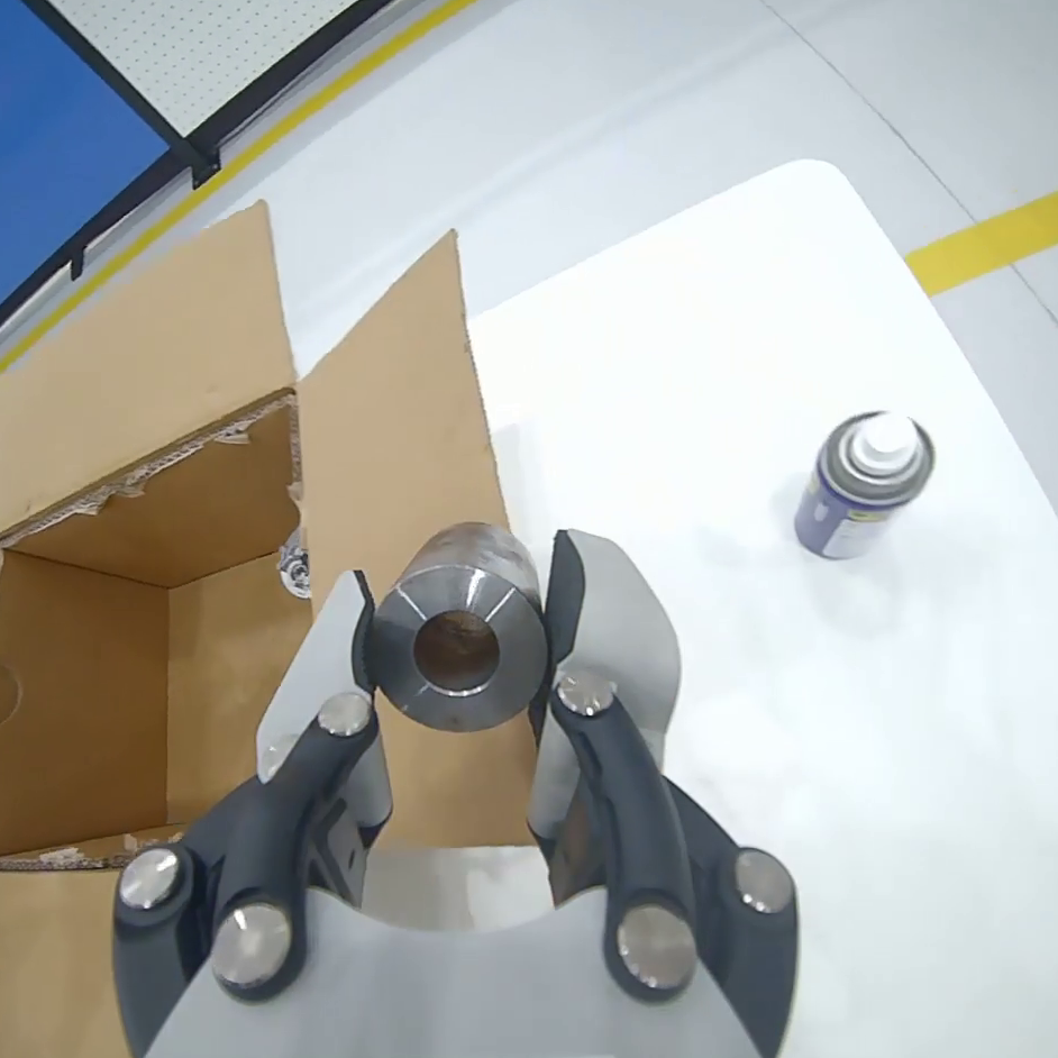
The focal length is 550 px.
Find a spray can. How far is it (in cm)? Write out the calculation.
Position in the image: (878, 458)
Edges: (819, 455), (896, 511)
Span in pixels = √((896 - 819)² + (511 - 455)²) = 95 px
True span ≈ 4.0 cm
Depth = focal length · true span / span in pixels = 550 · 4.0 / 95 = 23.2 cm
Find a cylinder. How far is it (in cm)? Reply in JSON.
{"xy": [458, 636], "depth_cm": 11.9}
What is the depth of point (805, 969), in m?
0.28
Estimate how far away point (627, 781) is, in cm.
7.2
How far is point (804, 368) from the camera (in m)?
0.35
